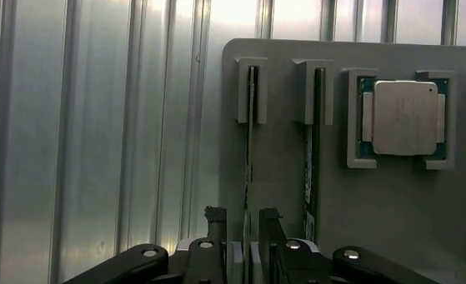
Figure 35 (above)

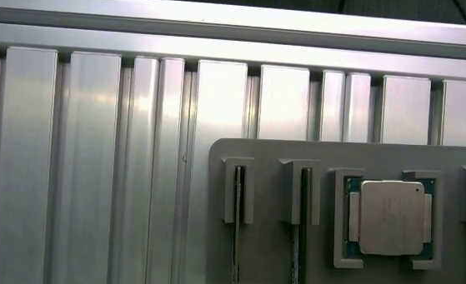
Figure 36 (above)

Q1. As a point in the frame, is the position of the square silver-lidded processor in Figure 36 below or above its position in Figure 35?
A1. below

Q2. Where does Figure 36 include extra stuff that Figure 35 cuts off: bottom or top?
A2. top

